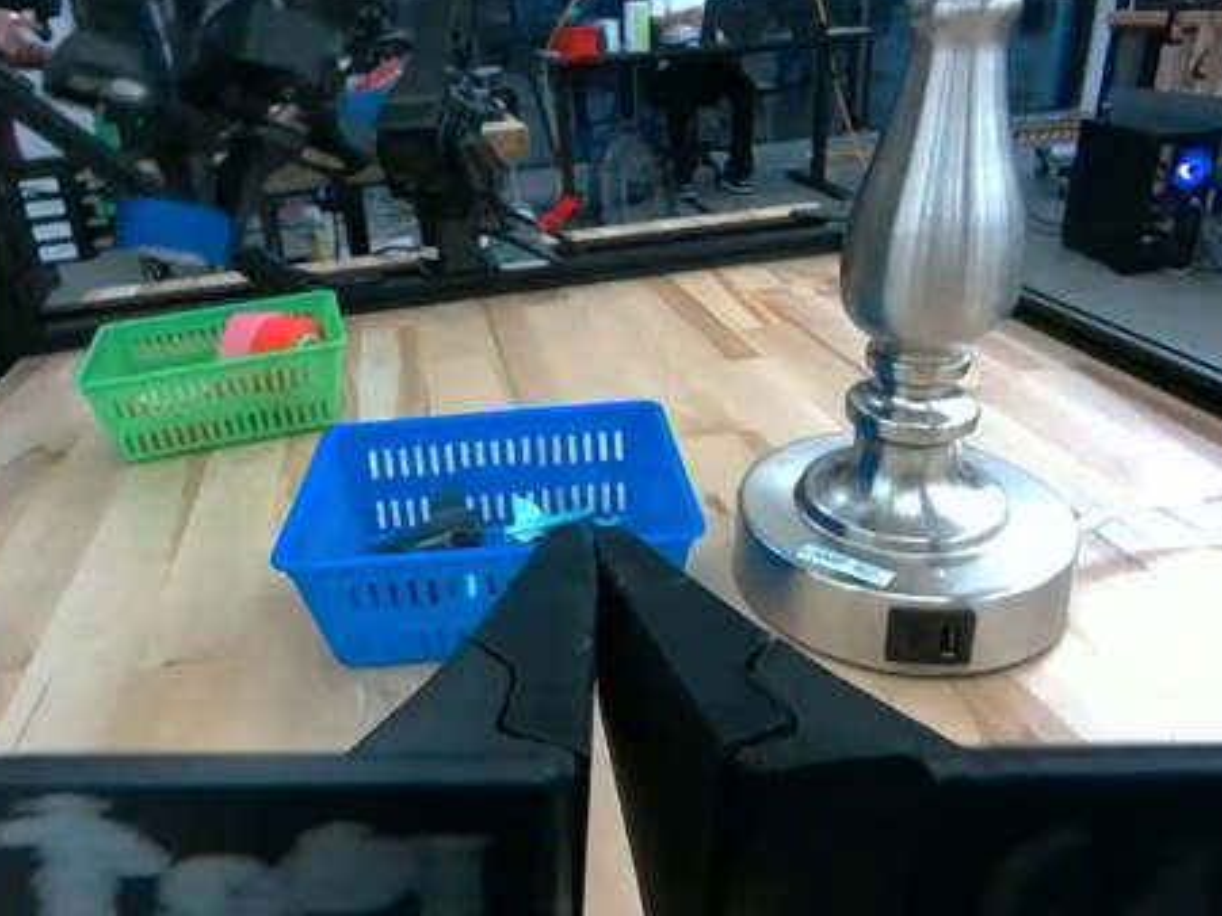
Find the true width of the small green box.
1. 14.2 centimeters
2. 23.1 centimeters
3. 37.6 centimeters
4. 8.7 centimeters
1. 14.2 centimeters
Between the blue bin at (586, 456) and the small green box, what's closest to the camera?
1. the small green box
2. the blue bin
2. the blue bin
